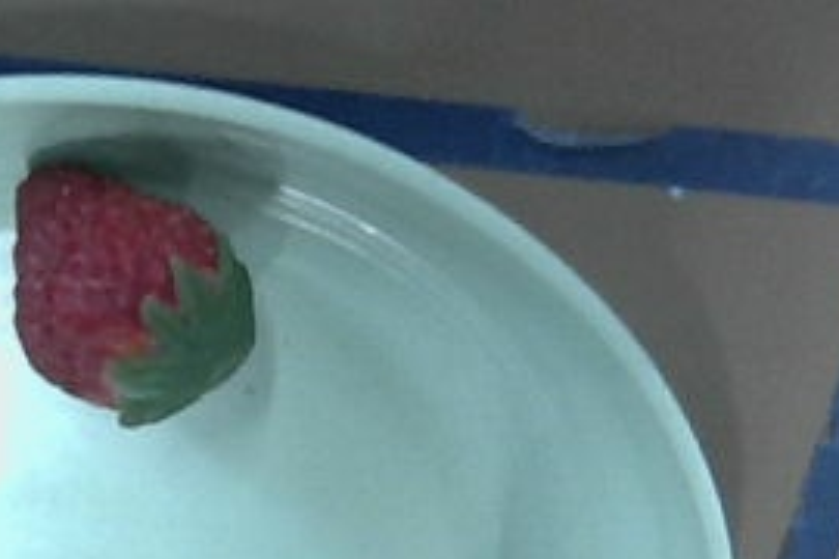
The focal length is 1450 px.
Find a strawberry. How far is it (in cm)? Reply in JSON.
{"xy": [138, 324], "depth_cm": 19.0}
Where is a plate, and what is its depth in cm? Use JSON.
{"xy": [449, 473], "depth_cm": 22.8}
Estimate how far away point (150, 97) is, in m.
0.18
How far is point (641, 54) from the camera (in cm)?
20.4
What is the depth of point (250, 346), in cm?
20.2
